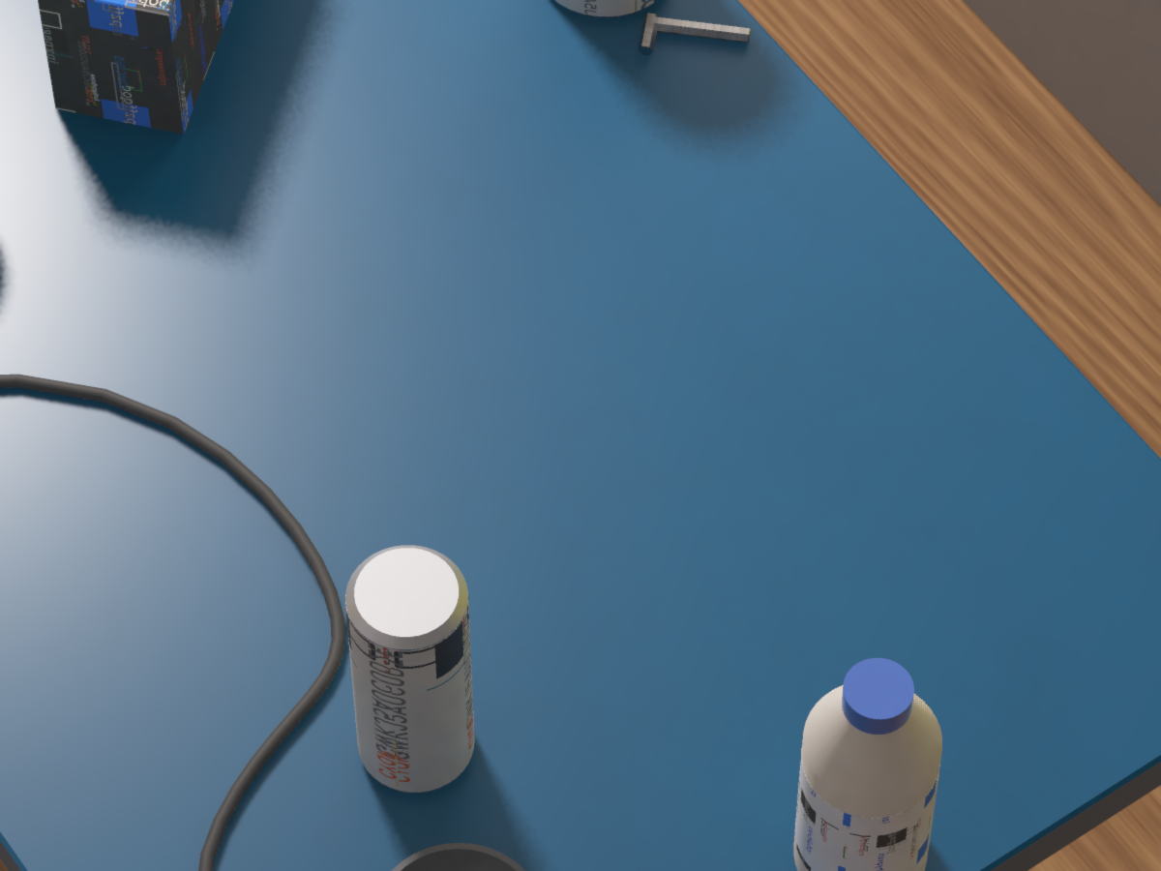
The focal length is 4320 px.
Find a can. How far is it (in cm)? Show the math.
Pixel: (411, 668)
Endpoints: (351, 674), (470, 664)
Size in pixels = √((470 − 351)² + (674 − 664)²) = 119 px
Real size ≈ 5.2 cm
Depth = focal length × real size / size in pixels = 4320 × 5.2 / 119 = 188.8 cm
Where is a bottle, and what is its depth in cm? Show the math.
Pixel: (868, 775)
Endpoints: (801, 761), (938, 772)
Size in pixels = √((938 − 801)² + (772 − 761)²) = 137 px
Real size ≈ 5.9 cm
Depth = focal length × real size / size in pixels = 4320 × 5.9 / 137 = 186.0 cm
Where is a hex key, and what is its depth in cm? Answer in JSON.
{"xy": [686, 29], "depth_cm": 219.8}
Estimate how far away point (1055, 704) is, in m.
1.984
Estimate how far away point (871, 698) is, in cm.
181.9
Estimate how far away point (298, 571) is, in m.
2.024
